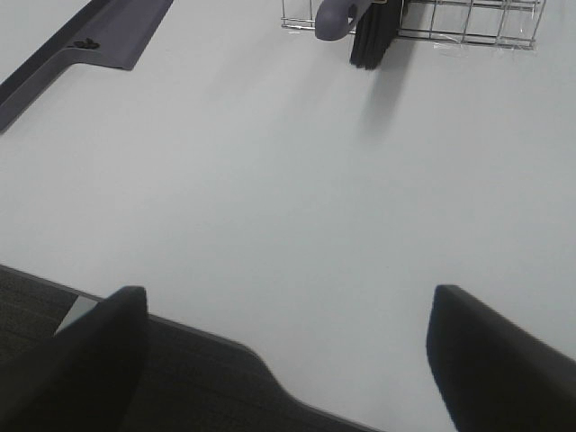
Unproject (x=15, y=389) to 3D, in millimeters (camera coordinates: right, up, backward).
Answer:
(-42, -29, -70)

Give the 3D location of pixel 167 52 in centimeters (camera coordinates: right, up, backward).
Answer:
(-15.2, 18.7, -57.2)

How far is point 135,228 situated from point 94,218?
0.045 meters

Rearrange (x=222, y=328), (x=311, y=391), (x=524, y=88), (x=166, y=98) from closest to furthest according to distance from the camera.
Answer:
1. (x=311, y=391)
2. (x=222, y=328)
3. (x=524, y=88)
4. (x=166, y=98)

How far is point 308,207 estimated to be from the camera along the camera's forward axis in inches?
16.21

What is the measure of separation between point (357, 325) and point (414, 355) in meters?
0.045

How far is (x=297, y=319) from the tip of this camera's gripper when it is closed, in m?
0.238

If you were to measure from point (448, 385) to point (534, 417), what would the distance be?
3.5cm

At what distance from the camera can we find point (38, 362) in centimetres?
8.0

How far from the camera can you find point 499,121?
0.450 meters

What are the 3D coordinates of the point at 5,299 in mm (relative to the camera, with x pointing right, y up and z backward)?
(-732, -256, -1178)

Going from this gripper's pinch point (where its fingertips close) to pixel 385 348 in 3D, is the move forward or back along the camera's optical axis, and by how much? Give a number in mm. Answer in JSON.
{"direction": "forward", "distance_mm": 210}

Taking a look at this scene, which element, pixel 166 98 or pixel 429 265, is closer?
pixel 429 265

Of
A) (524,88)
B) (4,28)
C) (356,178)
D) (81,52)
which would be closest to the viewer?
(356,178)

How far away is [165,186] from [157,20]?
293 mm

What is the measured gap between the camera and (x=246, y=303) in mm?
362

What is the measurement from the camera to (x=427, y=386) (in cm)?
31.3

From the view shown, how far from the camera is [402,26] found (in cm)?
55.4

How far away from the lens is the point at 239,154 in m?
0.459

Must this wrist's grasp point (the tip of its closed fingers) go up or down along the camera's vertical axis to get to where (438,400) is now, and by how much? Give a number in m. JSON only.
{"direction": "down", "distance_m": 0.104}

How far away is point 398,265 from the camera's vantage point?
368 mm

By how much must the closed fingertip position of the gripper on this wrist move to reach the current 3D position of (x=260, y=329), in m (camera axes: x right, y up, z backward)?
(-0.022, -0.069, -0.229)

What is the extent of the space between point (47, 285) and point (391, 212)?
0.315 metres

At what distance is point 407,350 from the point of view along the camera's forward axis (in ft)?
1.078

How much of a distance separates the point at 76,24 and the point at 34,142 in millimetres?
217

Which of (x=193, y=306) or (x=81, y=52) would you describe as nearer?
(x=193, y=306)
